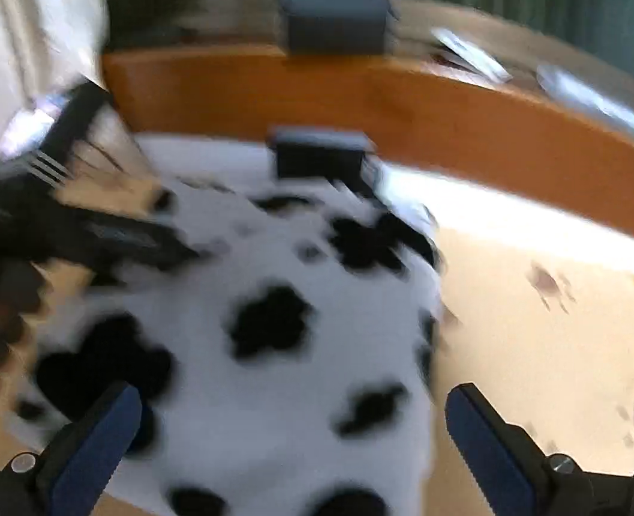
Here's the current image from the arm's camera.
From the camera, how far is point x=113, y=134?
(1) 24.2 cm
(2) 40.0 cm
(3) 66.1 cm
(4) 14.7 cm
2
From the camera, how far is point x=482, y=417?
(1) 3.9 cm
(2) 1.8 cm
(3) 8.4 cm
3
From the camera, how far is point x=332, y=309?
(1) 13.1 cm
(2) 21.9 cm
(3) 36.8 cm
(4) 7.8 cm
2
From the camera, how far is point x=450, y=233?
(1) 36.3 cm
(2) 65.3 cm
1
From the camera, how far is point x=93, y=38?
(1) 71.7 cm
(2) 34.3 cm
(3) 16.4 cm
2
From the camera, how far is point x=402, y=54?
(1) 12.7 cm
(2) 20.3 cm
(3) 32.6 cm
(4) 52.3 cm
3
